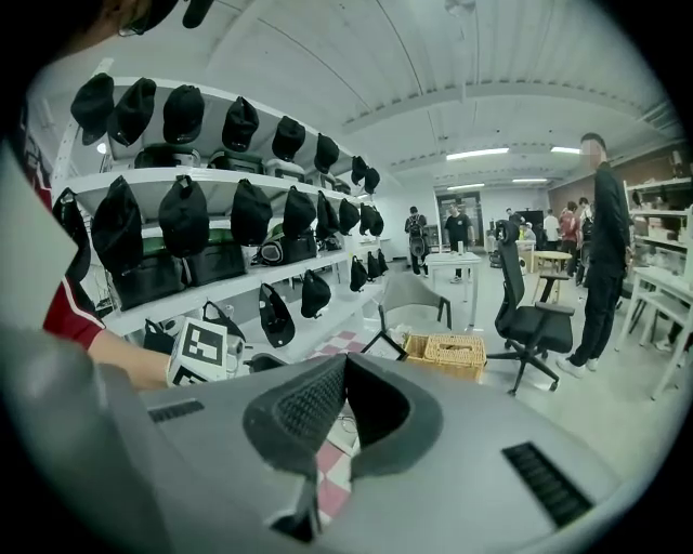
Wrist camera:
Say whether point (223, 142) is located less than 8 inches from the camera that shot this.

nope

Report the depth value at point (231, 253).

26.3 inches

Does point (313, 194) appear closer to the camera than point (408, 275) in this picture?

yep

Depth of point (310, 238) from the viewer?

40.6 inches

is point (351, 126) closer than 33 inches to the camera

nope

